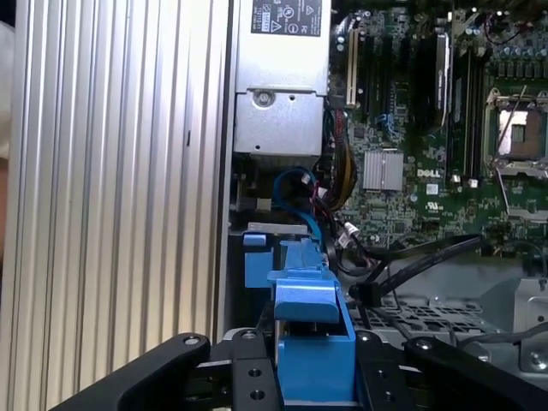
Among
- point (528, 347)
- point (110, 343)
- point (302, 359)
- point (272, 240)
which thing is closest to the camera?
point (302, 359)

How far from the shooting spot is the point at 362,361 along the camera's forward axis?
0.324ft

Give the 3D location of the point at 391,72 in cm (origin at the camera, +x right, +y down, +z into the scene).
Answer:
(13.3, -15.5, 38.1)

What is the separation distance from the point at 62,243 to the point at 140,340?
0.490ft

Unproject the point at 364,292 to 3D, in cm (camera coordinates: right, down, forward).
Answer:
(5.2, 4.8, 19.7)

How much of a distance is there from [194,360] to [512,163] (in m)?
0.411

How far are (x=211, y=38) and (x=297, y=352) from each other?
1.328 feet

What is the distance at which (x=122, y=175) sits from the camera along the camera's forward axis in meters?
0.405

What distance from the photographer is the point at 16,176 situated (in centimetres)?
40.3

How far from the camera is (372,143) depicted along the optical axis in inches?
15.07

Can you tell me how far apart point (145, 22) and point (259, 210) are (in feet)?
0.947

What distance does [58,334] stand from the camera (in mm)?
403

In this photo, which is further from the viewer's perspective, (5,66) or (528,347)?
(5,66)

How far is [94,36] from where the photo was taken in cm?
40.6

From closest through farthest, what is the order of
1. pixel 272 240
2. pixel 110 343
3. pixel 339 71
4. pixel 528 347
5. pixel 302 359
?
pixel 302 359
pixel 272 240
pixel 528 347
pixel 339 71
pixel 110 343

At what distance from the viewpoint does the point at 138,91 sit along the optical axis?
40.6cm

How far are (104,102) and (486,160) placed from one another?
0.452 m

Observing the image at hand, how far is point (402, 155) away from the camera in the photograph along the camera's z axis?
1.239 feet

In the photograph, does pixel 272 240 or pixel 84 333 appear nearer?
pixel 272 240

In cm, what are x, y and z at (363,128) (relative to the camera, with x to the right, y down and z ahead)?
(10.0, -9.0, 38.0)

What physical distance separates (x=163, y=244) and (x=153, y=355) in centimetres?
32.1

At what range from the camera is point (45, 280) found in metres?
0.402

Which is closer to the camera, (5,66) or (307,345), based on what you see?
(307,345)
